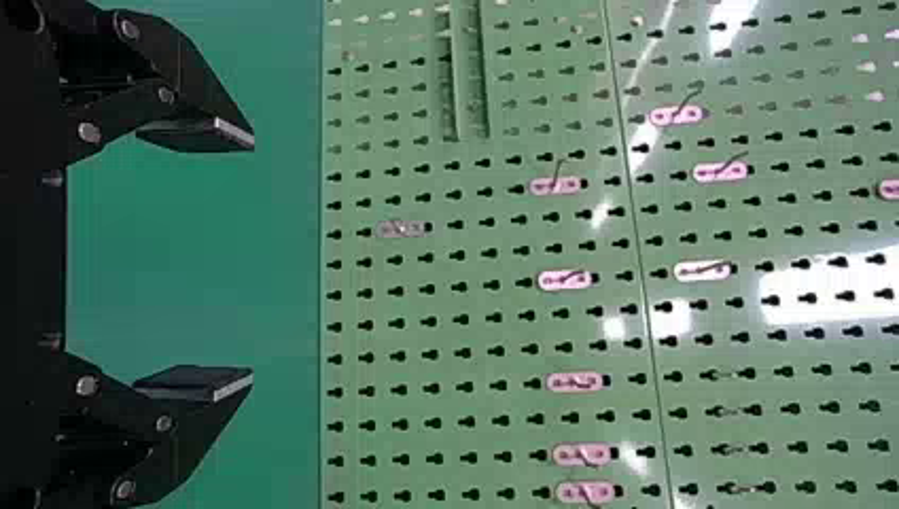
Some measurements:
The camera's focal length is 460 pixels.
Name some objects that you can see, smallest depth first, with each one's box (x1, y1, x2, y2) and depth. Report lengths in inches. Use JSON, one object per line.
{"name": "pink pegboard hook", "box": [553, 443, 613, 467], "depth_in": 25.5}
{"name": "pink pegboard hook", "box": [878, 180, 899, 201], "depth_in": 26.1}
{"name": "pink pegboard hook", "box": [547, 371, 606, 392], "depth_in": 26.2}
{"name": "pink pegboard hook", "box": [674, 259, 734, 282], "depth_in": 26.7}
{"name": "green metal pegboard", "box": [322, 0, 899, 507], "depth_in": 27.2}
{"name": "pink pegboard hook", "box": [536, 269, 594, 293], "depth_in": 27.5}
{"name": "pink pegboard hook", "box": [693, 161, 748, 185], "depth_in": 27.5}
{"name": "pink pegboard hook", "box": [649, 104, 706, 127], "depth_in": 28.5}
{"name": "pink pegboard hook", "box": [530, 176, 583, 197], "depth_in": 28.7}

